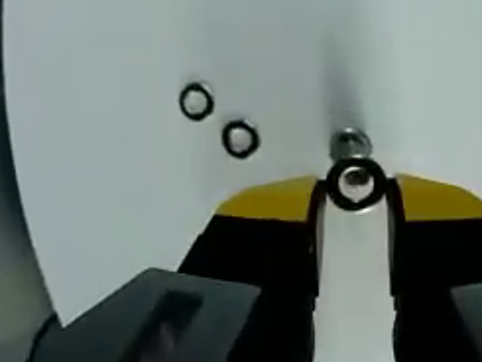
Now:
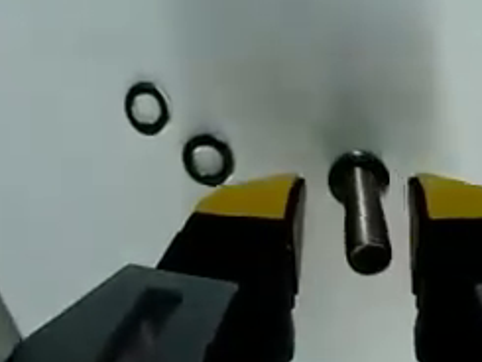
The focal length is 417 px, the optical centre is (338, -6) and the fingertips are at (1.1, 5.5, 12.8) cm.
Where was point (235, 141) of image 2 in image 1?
[261, 126]
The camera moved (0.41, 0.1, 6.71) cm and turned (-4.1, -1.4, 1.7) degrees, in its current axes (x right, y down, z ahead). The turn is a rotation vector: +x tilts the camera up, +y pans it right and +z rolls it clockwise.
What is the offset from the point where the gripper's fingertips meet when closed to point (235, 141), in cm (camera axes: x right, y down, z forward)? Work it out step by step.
Same point in image 1: (261, 126)
Lens distortion: large, but it has little effect on this depth
Corrected for the turn = (261, 126) rotated by (4.1, 1.4, -1.7) degrees = (276, 95)
Shift in y = 95 − 141 = -46 px
Pixels from centre = 95 − (-6) = 101 px
Depth = (focal length × move down − pixels from centre × move ahead) / shift = (417 × 0.1 − 101 × 6.71) / (-46) = (41.7 − 677.71) / (-46) = -636.01 / (-46) = 13.8 cm
Right of the camera ≈ -3.7 cm
Down from the camera ≈ 5.2 cm
Offset = (right, down, depth) − fingertips = (-3.7, 5.2, 13.8) − (1.1, 5.5, 12.8) = (-4.8, -0.3, 1.0) cm
Would closing now pinch that exact spot? maybe
